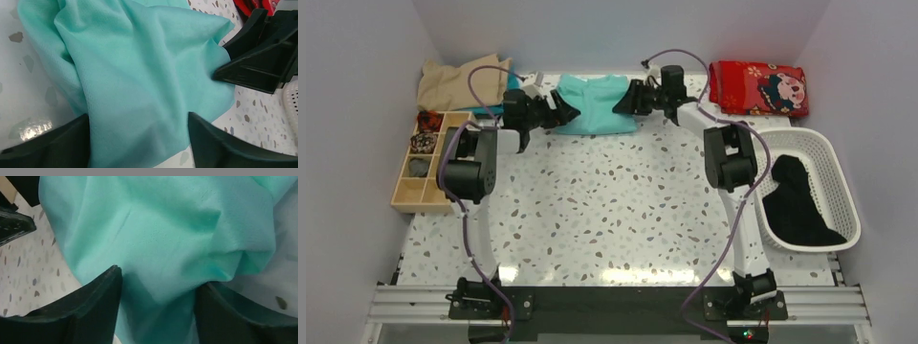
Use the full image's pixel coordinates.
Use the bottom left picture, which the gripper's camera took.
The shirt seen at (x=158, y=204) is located 4.2 centimeters from the end effector's fingertips.
